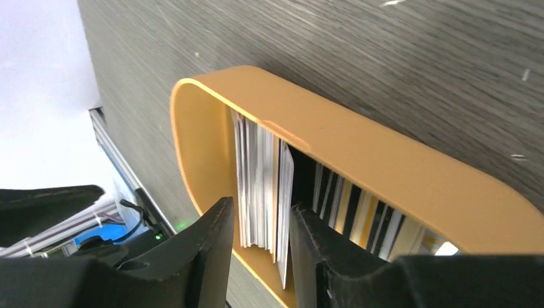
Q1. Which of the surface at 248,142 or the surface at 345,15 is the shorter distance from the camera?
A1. The surface at 345,15.

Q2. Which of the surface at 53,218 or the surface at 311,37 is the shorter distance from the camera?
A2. The surface at 311,37.

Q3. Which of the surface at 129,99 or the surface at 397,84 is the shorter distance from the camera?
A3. The surface at 397,84.

